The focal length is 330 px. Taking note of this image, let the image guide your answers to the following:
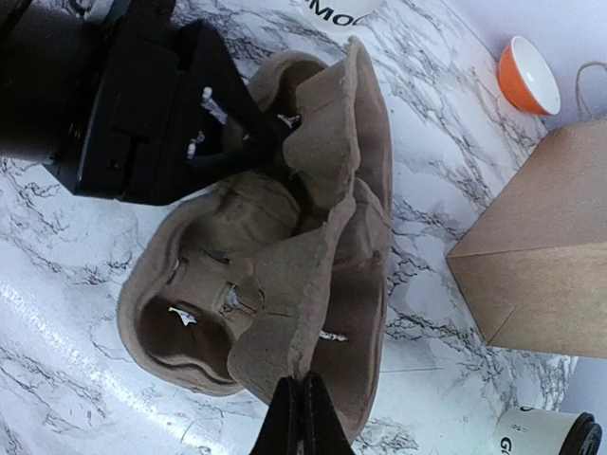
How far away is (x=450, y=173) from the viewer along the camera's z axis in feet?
1.00

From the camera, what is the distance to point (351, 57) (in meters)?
0.16

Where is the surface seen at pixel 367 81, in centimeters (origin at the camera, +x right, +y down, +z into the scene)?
(4.1, -8.3, 17.4)

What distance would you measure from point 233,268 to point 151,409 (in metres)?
0.12

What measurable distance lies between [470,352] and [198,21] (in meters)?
0.35

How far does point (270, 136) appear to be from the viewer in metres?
0.15

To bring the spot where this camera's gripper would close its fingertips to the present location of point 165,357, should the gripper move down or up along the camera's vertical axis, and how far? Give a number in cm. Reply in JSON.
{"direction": "down", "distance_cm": 2.3}

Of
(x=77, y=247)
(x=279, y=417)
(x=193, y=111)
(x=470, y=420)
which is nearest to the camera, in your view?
(x=279, y=417)

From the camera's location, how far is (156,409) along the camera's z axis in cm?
19.3

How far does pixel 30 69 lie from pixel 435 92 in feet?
1.16

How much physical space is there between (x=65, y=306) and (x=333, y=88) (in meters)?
0.22

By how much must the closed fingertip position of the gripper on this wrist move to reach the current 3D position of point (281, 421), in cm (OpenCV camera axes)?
(-0.5, -0.5, -2.5)

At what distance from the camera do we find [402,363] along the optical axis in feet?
0.85

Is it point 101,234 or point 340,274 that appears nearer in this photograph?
point 340,274

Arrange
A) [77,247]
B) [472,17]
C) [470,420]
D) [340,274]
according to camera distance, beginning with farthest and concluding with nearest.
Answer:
[472,17] > [470,420] > [77,247] > [340,274]

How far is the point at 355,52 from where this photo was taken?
0.16m

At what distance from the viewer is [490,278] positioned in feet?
0.81

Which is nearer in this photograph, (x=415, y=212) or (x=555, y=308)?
(x=555, y=308)

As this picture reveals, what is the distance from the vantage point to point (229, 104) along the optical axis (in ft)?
0.41

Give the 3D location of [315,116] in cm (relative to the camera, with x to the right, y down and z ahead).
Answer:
(1.0, -5.7, 16.5)

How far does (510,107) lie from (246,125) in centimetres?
41.2

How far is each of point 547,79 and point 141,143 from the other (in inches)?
20.43

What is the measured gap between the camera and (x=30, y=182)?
0.18m

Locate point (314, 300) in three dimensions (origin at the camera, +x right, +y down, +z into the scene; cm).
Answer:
(0.6, 2.5, 10.5)

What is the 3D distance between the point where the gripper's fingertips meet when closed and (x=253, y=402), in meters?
0.15

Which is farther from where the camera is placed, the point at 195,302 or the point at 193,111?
the point at 195,302

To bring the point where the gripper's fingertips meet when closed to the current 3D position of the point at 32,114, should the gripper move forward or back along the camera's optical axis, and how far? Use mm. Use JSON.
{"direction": "back", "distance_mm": 21}
